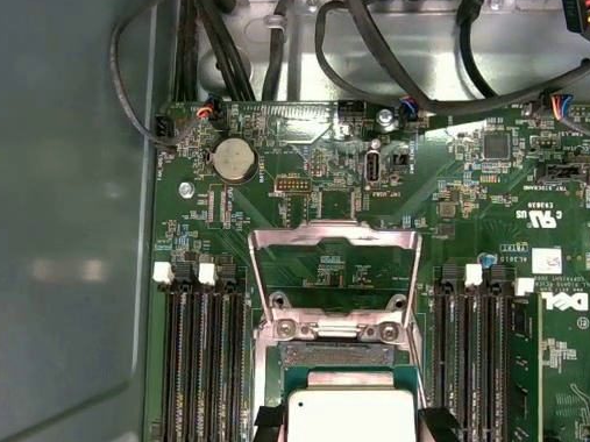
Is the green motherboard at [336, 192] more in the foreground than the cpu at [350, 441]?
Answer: No
